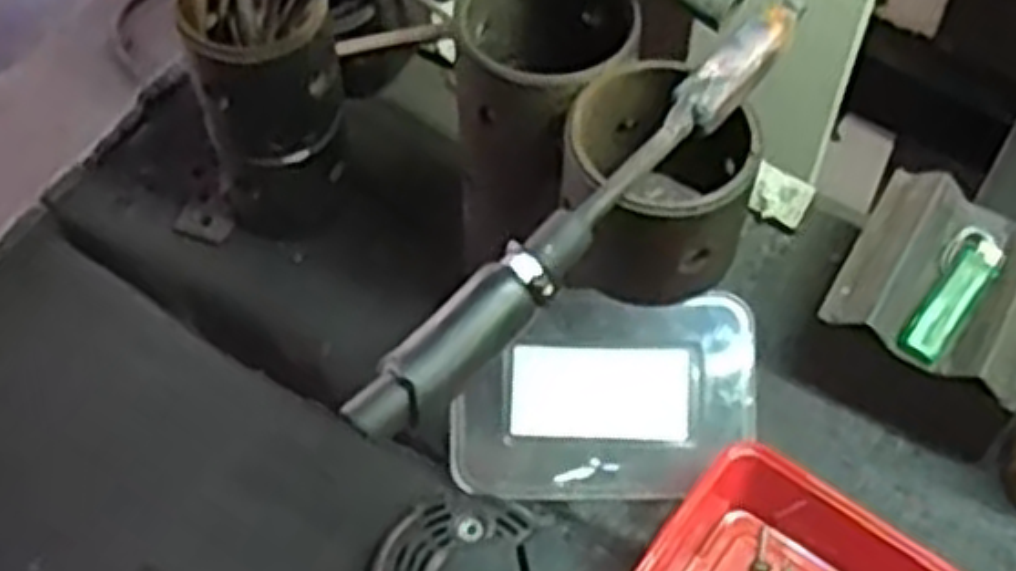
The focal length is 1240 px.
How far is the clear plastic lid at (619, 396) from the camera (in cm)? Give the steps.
Edges: (447, 409), (756, 407)
Real span ≈ 17.8 cm
Span in pixels = √((756 − 447)² + (409 − 407)²) = 309 px
Distance from the camera = focal length × real span / span in pixels = 1240 × 17.8 / 309 = 71.4 cm
